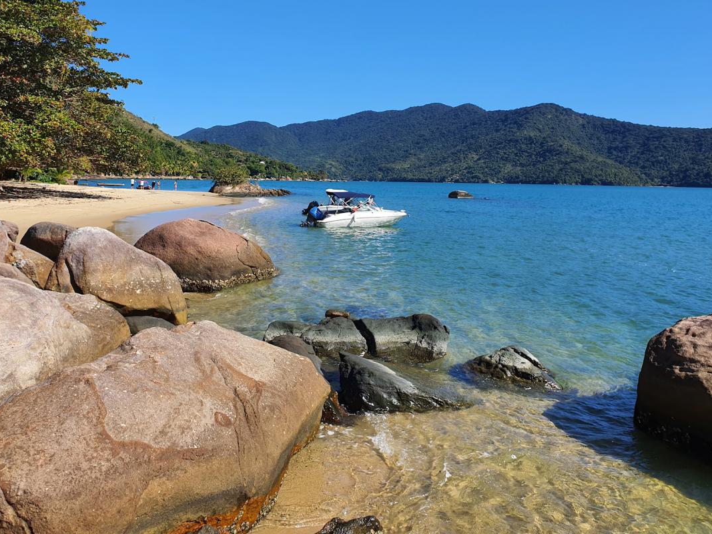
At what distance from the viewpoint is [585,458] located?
581 cm

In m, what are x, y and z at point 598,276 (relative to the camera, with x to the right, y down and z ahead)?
(8.04, 0.32, 16.79)

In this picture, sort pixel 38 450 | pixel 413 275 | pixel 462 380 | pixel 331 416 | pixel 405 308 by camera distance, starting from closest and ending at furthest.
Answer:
1. pixel 38 450
2. pixel 331 416
3. pixel 462 380
4. pixel 405 308
5. pixel 413 275

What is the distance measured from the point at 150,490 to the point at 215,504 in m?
0.58

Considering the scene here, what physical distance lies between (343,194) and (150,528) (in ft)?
97.0

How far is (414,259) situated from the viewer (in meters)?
18.8

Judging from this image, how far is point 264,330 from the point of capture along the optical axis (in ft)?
31.4

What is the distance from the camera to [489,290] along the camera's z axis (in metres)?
14.1

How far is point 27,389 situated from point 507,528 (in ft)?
13.6

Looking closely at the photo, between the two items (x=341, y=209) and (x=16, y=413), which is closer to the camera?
(x=16, y=413)

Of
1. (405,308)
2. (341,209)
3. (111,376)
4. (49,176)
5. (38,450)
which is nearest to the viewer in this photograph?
(38,450)

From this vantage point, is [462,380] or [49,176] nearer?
[462,380]

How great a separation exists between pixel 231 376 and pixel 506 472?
3.14 metres

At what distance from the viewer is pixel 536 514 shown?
470 cm

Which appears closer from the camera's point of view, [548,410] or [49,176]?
[548,410]

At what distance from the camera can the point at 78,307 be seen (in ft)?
19.5

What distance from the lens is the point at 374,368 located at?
274 inches

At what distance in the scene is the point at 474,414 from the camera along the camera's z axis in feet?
22.0

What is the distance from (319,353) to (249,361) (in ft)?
12.7

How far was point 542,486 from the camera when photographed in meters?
5.15

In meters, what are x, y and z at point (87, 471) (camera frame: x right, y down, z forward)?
(-1.77, 1.35, 3.19)

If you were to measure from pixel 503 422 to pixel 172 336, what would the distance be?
4.36 metres

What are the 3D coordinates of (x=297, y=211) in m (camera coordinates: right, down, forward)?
(-5.08, -4.74, 42.45)
